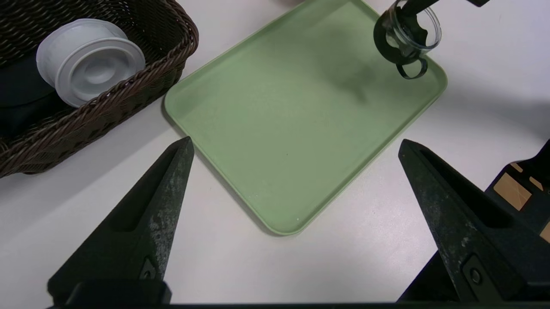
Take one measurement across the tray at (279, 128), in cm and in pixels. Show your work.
Physical span ≈ 27.3 cm
Opposite edges: (255, 33), (368, 165)
Apparent span = √((368 - 255)² + (165 - 33)²) = 174 px
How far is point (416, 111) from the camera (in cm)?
42.7
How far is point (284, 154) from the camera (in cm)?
38.7
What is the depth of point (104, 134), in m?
0.376
